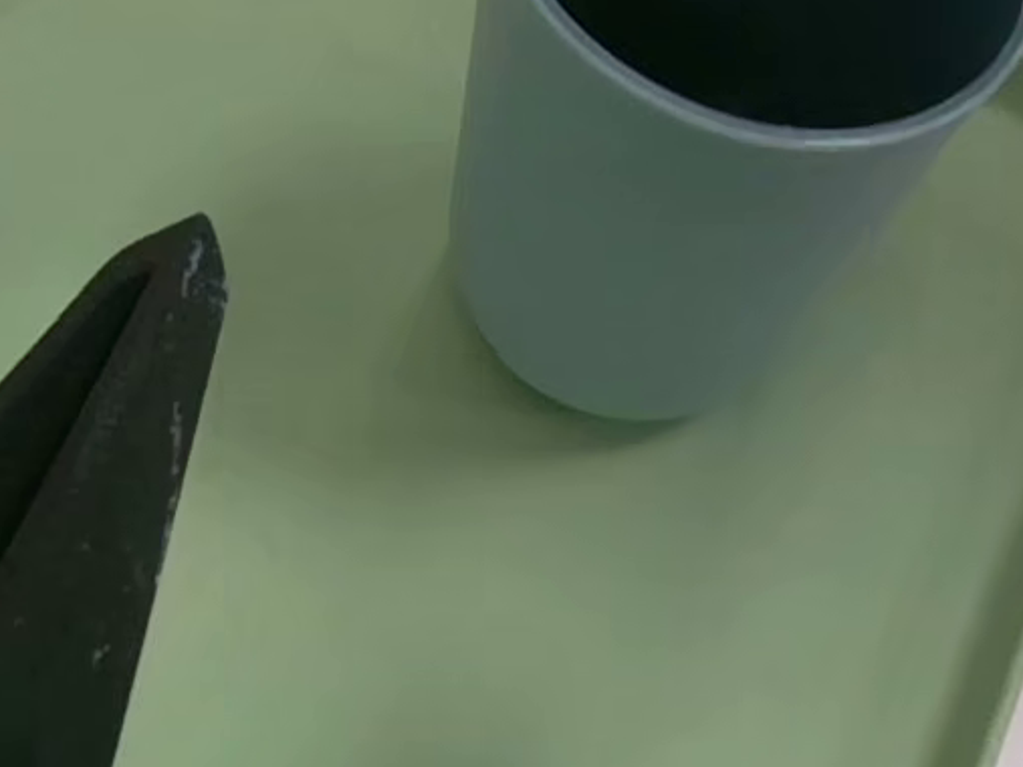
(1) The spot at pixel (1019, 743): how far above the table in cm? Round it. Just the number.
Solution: 0
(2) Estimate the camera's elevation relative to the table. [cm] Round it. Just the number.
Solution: 22
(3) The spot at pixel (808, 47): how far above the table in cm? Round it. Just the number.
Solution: 6
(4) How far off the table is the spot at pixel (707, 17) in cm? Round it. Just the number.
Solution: 5
